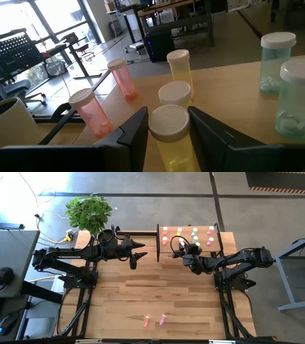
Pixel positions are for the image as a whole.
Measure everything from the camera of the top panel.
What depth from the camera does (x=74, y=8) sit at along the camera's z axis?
4341mm

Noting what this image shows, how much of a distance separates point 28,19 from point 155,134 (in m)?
4.502

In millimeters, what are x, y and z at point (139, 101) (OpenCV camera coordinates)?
(-25, 23, 237)

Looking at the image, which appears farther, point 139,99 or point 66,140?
point 66,140

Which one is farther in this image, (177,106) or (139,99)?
(139,99)

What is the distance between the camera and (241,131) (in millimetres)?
147

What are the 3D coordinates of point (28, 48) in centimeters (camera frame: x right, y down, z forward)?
(-156.0, -46.1, 187.0)

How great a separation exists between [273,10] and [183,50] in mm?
3623

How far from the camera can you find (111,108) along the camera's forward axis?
0.242 meters

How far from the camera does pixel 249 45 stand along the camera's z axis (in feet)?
7.984

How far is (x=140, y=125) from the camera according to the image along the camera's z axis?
0.075 meters

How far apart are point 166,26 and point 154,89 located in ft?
8.647

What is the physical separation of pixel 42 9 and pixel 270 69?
186.42 inches

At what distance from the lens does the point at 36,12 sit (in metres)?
3.453

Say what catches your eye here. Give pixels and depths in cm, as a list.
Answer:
- yellow bottle (167, 143): 9.4 cm

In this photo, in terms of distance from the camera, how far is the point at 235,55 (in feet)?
7.477

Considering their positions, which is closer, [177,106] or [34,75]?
[177,106]

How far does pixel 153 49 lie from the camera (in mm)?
2733
